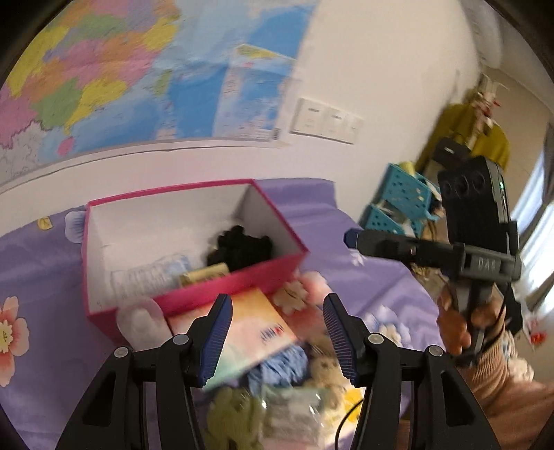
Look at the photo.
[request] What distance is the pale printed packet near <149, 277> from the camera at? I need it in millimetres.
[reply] about 257 mm
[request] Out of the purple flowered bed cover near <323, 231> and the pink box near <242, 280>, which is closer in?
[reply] the pink box
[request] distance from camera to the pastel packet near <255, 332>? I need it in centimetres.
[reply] about 21 cm
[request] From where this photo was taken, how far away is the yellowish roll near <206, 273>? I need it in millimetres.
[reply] about 245 mm
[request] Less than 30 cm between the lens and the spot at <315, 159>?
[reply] nope
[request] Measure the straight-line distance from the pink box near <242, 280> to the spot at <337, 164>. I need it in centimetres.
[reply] about 50 cm
